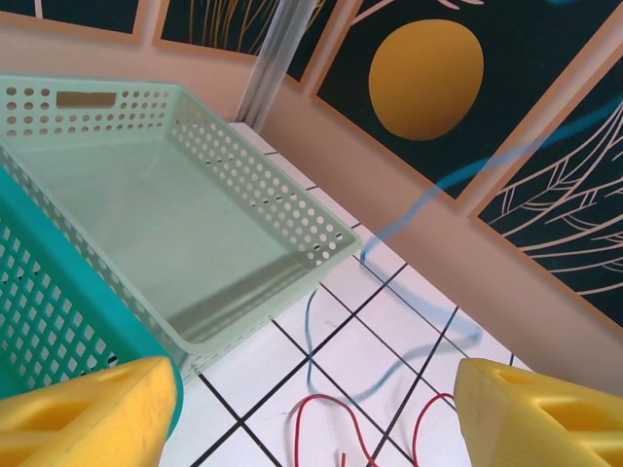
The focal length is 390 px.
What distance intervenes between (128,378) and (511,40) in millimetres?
612

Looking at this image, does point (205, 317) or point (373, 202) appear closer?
point (205, 317)

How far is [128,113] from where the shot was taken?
0.475m

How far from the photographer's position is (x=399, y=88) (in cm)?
61.4

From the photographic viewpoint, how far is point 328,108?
68.9 centimetres

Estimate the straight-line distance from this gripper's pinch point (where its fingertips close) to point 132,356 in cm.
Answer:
14.1

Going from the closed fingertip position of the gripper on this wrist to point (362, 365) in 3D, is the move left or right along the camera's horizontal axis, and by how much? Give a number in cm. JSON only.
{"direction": "right", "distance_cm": 5.5}

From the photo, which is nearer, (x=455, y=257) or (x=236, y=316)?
(x=236, y=316)

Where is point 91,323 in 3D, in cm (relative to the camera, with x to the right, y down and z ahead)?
(-11.8, 4.8, 20.7)

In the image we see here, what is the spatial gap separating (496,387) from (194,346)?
0.657 ft

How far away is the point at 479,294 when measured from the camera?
24.57 inches

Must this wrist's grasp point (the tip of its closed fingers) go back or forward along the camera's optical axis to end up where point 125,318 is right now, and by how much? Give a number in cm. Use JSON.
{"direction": "forward", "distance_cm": 11.1}

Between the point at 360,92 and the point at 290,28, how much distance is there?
0.169 meters

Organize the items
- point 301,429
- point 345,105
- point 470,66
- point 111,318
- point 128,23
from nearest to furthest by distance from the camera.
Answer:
point 111,318 → point 301,429 → point 128,23 → point 470,66 → point 345,105

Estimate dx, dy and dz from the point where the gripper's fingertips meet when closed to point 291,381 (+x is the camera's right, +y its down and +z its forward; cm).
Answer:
(-1.8, 9.9, 25.7)

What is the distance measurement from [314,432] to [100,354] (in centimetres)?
19.5

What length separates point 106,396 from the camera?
7.1 cm

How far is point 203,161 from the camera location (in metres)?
0.520

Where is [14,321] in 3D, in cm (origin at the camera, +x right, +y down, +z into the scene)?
(-18.5, 5.4, 23.9)

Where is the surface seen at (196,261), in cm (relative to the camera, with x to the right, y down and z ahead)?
(-11.9, 2.7, 40.3)

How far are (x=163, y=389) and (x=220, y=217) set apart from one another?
398mm

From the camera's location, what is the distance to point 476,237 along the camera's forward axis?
606 millimetres

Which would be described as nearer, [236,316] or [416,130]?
[236,316]

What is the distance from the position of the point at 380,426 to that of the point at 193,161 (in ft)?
1.307

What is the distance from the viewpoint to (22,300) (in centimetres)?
23.4

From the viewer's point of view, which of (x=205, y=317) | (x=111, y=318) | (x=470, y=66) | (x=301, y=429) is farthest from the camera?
(x=470, y=66)

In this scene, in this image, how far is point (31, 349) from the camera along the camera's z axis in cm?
23.4
